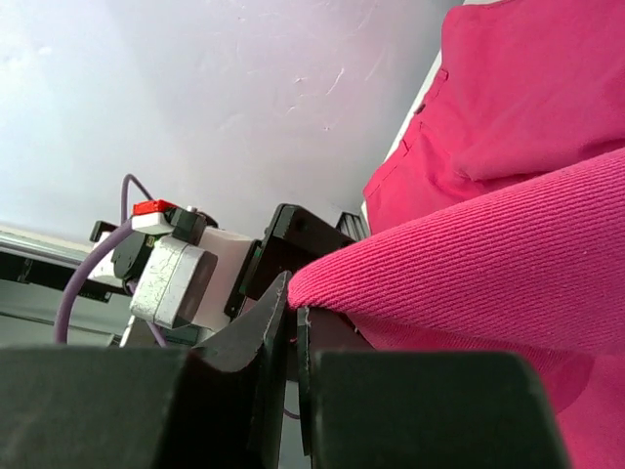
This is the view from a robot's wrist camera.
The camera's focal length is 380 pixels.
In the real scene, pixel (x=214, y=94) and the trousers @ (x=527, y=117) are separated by 56.6cm, point to point.
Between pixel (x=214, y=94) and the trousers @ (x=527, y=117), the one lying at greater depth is pixel (x=214, y=94).
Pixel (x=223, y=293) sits 23.2cm from the camera.
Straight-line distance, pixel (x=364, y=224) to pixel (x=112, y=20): 59.4cm.
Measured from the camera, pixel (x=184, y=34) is 67.9cm away.
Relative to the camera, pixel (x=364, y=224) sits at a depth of 80.2cm.
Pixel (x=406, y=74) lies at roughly 74.2cm from the camera.
